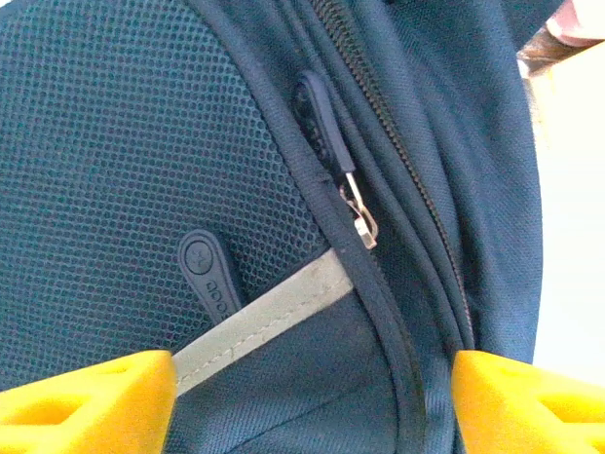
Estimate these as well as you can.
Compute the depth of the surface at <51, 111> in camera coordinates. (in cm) Somewhere near 10.1 centimetres.
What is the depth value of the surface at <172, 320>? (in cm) Maybe 11.4 centimetres.
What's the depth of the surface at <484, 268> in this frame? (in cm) Looks like 11.3 centimetres.
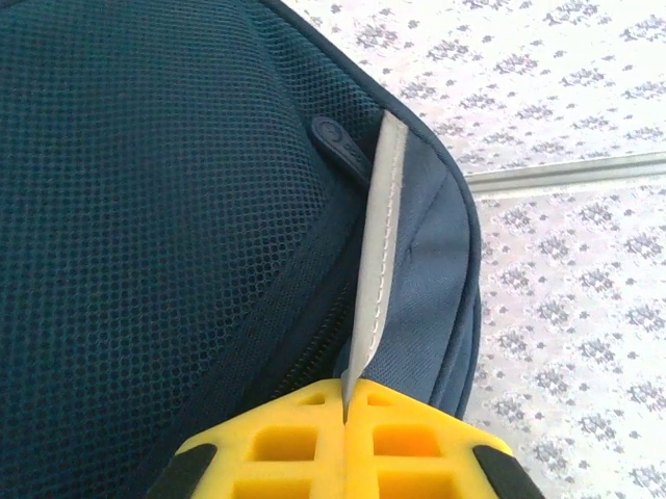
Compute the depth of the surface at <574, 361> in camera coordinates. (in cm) Somewhere near 66.8 centimetres.
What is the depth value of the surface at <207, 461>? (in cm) Maybe 6.0 centimetres.
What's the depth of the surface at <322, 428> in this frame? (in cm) Looks like 6.9 centimetres.
